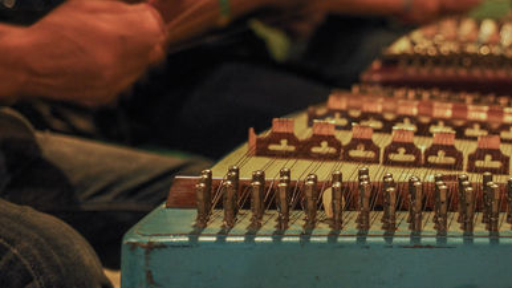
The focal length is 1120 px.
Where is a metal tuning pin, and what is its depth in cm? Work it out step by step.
Location: (204, 198)
Edge pixels: (202, 226), (207, 169)
Size in pixels = √((207 - 202)² + (226 - 169)²) = 57 px
Actual size ≈ 3.7 cm
Distance = focal length · actual size / size in pixels = 1120 · 3.7 / 57 = 72.7 cm
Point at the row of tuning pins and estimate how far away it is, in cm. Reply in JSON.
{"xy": [387, 201], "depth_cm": 71.7}
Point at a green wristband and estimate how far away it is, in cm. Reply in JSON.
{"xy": [222, 0], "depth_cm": 116.6}
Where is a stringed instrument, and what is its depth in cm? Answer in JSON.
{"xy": [389, 202], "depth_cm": 71.6}
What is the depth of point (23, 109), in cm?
93.8
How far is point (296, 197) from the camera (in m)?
0.738
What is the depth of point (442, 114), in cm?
89.9
